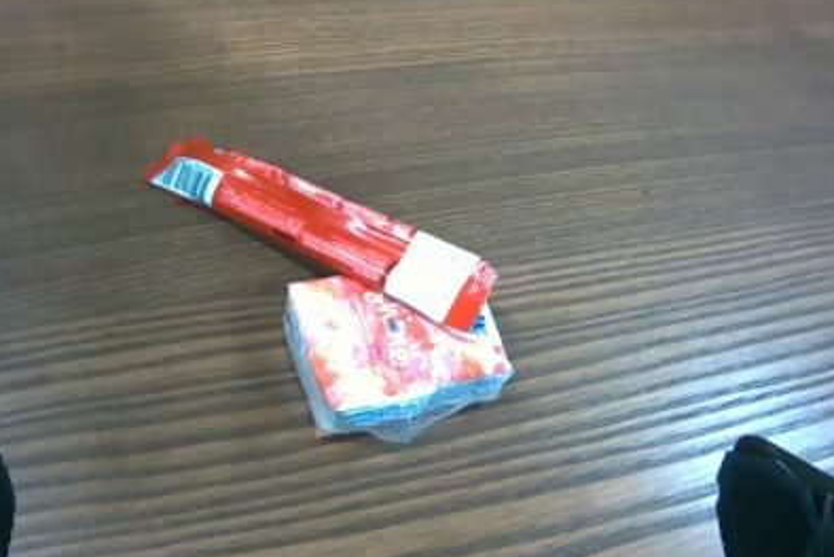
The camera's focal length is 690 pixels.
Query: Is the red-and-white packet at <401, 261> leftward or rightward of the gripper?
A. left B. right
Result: B.
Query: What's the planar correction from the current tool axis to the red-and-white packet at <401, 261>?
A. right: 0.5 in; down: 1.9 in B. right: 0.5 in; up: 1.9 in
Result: A.
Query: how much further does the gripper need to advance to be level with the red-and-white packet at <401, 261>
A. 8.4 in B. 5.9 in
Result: B.
